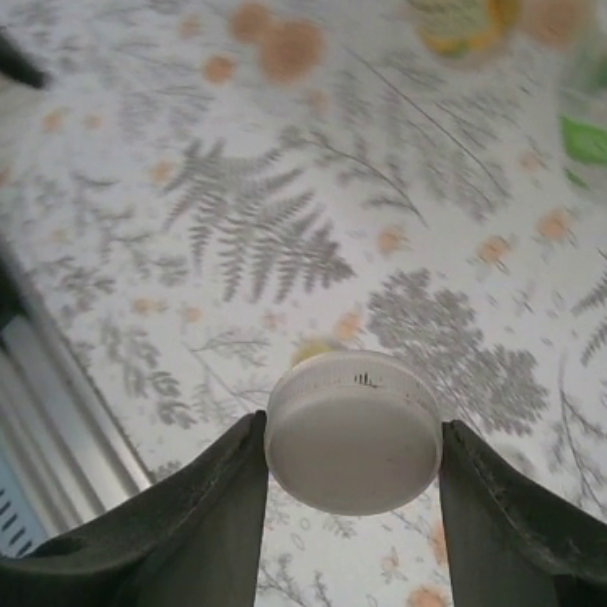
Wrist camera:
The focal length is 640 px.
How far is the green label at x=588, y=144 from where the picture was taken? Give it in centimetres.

27.5

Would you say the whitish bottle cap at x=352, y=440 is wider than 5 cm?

no

